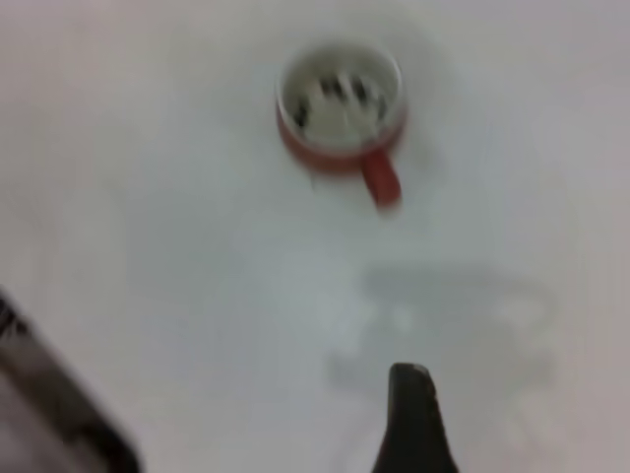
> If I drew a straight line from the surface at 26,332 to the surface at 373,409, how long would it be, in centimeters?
27.5 cm.
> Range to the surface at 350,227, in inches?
18.1 in.
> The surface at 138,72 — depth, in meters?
0.477 m.
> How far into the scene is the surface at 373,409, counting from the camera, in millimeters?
453 mm.
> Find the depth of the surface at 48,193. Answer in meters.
0.474 m.
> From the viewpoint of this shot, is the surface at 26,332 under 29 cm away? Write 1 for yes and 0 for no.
0
